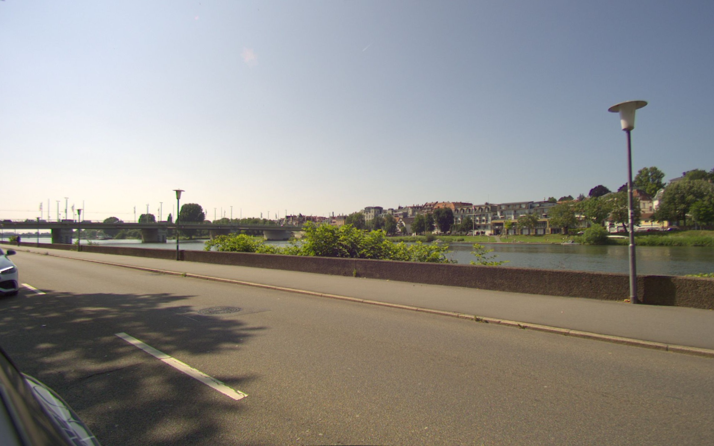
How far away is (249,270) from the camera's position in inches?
615

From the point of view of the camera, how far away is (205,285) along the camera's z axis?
38.4 feet

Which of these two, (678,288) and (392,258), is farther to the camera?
(392,258)

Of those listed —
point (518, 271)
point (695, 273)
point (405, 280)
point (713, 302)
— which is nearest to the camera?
point (713, 302)

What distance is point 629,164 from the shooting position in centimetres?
741

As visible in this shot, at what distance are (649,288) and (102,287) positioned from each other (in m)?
13.8

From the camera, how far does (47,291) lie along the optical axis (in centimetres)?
996

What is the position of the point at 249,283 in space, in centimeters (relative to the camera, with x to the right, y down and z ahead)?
(-315, 186, 1152)

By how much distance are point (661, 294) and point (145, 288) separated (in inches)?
488

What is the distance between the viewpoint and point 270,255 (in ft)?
51.8

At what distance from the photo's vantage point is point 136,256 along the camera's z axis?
25.4 m

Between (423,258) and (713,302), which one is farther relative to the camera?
(423,258)

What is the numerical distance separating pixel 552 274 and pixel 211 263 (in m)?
15.5

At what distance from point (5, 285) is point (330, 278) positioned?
863cm

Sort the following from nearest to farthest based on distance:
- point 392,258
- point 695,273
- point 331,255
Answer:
point 695,273
point 392,258
point 331,255

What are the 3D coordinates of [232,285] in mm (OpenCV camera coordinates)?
(-3760, 1964, 11759)

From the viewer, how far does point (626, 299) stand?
24.5ft

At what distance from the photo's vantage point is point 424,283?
10570 millimetres

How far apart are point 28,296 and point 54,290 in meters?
1.10

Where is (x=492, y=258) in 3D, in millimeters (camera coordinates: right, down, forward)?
(4245, 1076, 11183)

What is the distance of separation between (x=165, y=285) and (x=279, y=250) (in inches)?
258

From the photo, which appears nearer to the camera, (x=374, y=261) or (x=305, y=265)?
(x=374, y=261)

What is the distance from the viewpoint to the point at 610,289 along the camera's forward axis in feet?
25.3
